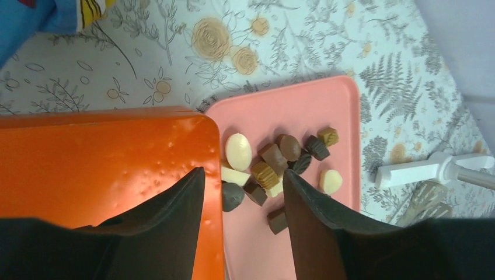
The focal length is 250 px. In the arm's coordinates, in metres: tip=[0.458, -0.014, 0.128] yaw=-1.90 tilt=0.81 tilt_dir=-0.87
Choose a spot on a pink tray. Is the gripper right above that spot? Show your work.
Pink tray: at (294, 110)
Spot straight below the gripper: (217, 157)
Error right in the picture ≈ 0.125 m
Error up in the picture ≈ 0.026 m
Picture right, in the arm's axes = (cos(yaw), sin(yaw)) = (cos(-1.90), sin(-1.90)) = (-0.323, -0.946)
Picture up, in the arm's axes = (-sin(yaw), cos(yaw)) = (0.946, -0.323)
Move = error right × picture right + error up × picture up = 0.125 × (-0.323, -0.946) + 0.026 × (0.946, -0.323) = (-0.016, -0.127) m
New position = tip + move = (0.458, -0.014) + (-0.016, -0.127) = (0.442, -0.141) m
Distance to move = √((-0.016)² + (-0.127)²) = 0.128 m
Lined up (within 0.02 m)? 0.128 ≥ 0.02, so no
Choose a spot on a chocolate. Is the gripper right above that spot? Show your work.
Chocolate: at (288, 143)
Spot straight below the gripper: (217, 157)
Error right in the picture ≈ 0.106 m
Error up in the picture ≈ -0.009 m, after correcting for the viewing angle (in raw pixels, the point is above the landing spot)
Picture right, in the arm's axes = (cos(yaw), sin(yaw)) = (cos(-1.90), sin(-1.90)) = (-0.323, -0.946)
Picture up, in the arm's axes = (-sin(yaw), cos(yaw)) = (0.946, -0.323)
Move = error right × picture right + error up × picture up = 0.106 × (-0.323, -0.946) + (-0.009) × (0.946, -0.323) = (-0.043, -0.097) m
New position = tip + move = (0.458, -0.014) + (-0.043, -0.097) = (0.415, -0.111) m
Distance to move = √((-0.043)² + (-0.097)²) = 0.106 m
Lined up (within 0.02 m)? 0.106 ≥ 0.02, so no
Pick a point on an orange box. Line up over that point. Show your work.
Orange box: at (90, 161)
Spot straight below the gripper: (217, 157)
Error right in the picture ≈ -0.081 m
Error up in the picture ≈ 0.006 m
Picture right, in the arm's axes = (cos(yaw), sin(yaw)) = (cos(-1.90), sin(-1.90)) = (-0.323, -0.946)
Picture up, in the arm's axes = (-sin(yaw), cos(yaw)) = (0.946, -0.323)
Move = error right × picture right + error up × picture up = -0.081 × (-0.323, -0.946) + 0.006 × (0.946, -0.323) = (0.032, 0.075) m
New position = tip + move = (0.458, -0.014) + (0.032, 0.075) = (0.490, 0.061) m
Distance to move = √(0.032² + 0.075²) = 0.082 m
Lined up before the move (within 0.02 m)? 0.082 ≥ 0.02, so no
